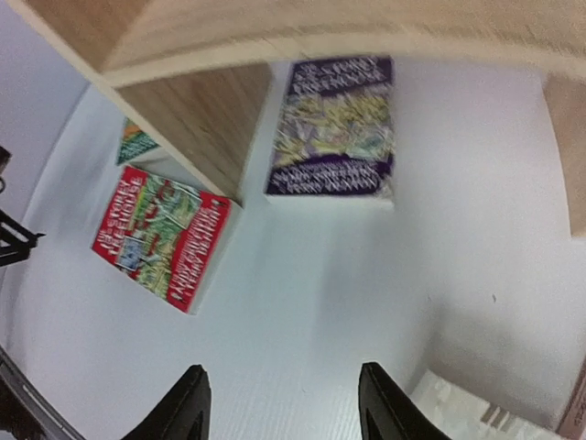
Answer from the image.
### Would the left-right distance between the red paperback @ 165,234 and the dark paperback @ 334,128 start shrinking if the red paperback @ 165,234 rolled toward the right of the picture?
yes

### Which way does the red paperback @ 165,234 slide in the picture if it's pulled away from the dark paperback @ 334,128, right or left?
left

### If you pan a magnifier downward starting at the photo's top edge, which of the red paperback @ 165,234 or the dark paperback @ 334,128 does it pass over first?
the dark paperback

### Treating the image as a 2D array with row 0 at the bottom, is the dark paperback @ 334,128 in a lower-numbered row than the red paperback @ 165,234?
no

